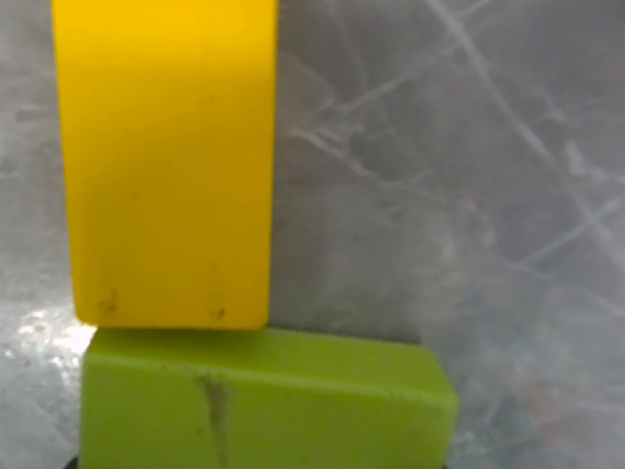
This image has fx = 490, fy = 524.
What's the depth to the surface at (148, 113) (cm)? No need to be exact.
Approximately 6 cm.

